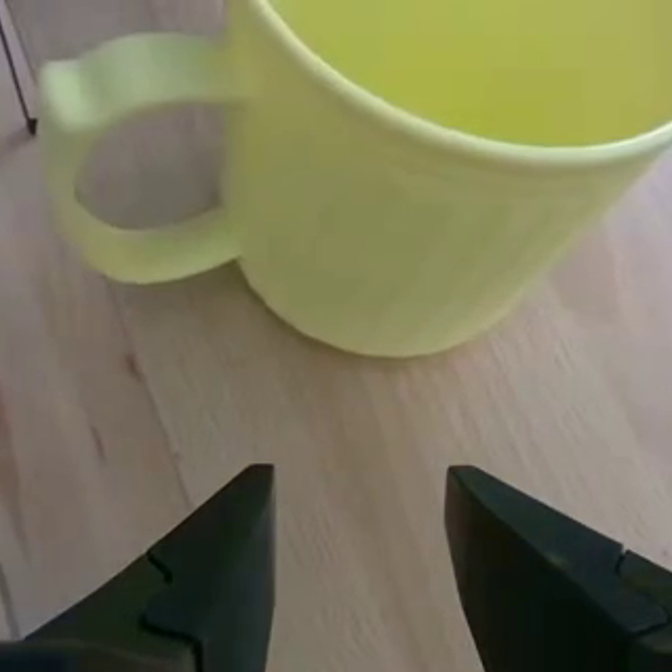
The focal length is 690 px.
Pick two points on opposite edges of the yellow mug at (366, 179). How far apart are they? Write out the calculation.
Actual size: about 9.8 cm
Edge pixels: (47, 179), (637, 179)
Apparent size = 637 - 47 = 590 px
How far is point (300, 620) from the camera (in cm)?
15.4
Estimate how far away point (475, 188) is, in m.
0.103
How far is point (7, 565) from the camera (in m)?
0.283
